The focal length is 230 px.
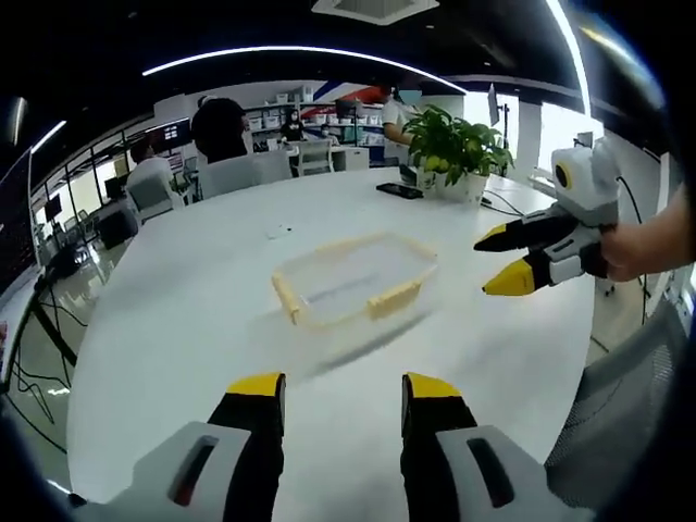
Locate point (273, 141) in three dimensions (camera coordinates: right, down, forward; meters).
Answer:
(-1.666, -3.028, 4.665)

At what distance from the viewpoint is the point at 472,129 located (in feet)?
1.752

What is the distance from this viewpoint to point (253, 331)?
0.258 m

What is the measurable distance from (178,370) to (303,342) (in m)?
0.159

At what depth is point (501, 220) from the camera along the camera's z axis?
22.57 inches

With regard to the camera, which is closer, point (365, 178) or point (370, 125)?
point (365, 178)

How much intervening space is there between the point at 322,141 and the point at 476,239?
9.717 feet

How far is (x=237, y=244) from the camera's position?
0.455m

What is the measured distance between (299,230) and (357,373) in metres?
0.362

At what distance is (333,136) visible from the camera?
4441 millimetres

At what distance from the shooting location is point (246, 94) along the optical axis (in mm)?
3831

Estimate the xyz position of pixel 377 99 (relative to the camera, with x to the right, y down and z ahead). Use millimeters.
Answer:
(944, -4743, 5074)

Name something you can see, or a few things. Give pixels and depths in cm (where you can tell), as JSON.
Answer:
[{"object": "white bench", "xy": [174, 326], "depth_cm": 25.4}, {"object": "clear container", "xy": [356, 278]}, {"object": "yellow latch", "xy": [394, 296], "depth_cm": 20.2}]

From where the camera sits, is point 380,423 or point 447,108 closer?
point 380,423

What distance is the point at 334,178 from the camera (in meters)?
0.976

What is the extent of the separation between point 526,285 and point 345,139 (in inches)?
186.18

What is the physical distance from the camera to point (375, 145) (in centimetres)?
478.1

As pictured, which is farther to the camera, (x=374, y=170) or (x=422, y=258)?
(x=374, y=170)
